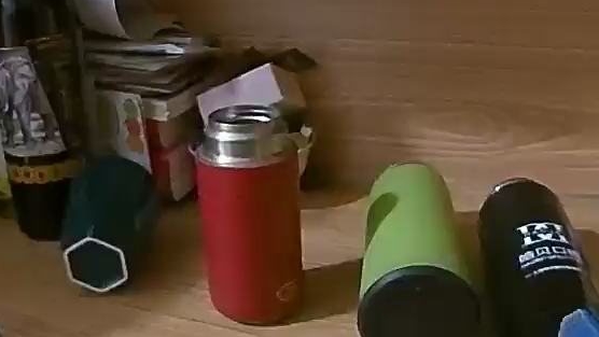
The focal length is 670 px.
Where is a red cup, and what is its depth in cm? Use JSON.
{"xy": [249, 169], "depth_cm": 37.2}
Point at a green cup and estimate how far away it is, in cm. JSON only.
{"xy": [417, 314], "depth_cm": 34.0}
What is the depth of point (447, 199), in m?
0.444
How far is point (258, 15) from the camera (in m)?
0.613
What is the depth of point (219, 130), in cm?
38.5
